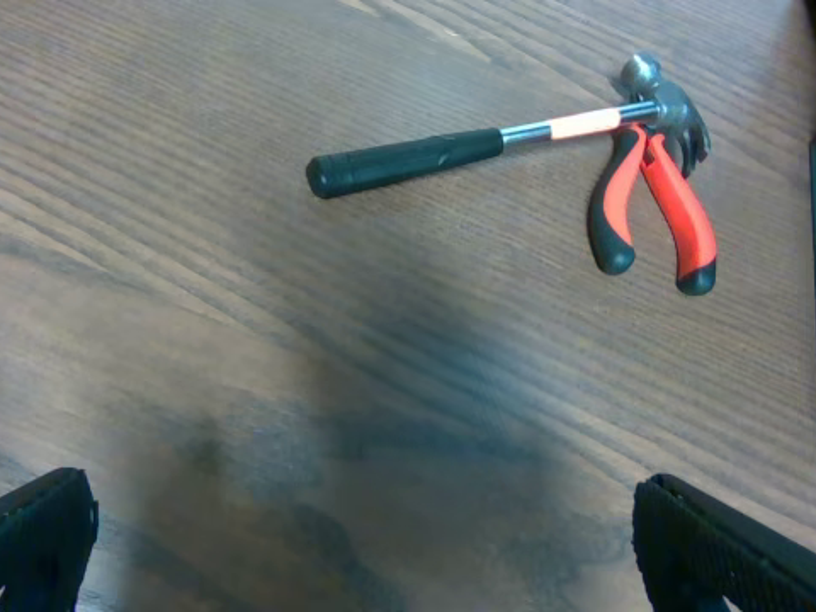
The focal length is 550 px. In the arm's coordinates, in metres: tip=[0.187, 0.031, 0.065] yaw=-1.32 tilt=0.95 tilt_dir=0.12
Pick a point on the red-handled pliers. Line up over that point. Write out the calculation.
Red-handled pliers: pixel (640, 145)
Where the gripper would land: (316, 540)
Offset right in the image ≈ 0.135 m
Offset up in the image ≈ 0.164 m
Image right, in the arm's axes = (cos(yaw), sin(yaw)) = (cos(-1.32), sin(-1.32)) = (0.248, -0.969)
Image up, in the arm's axes = (-sin(yaw), cos(yaw)) = (0.969, 0.248)
Move = offset right * image right + offset up * image up = 0.135 * (0.248, -0.969) + 0.164 * (0.969, 0.248) = (0.192, -0.090) m
New position = tip + move = (0.187, 0.031) + (0.192, -0.090) = (0.379, -0.059) m
Distance to move = sqrt(0.192^2 + (-0.090)^2) = 0.212 m
Lined up before the move (within 0.02 m)? 0.212 >= 0.02, so no
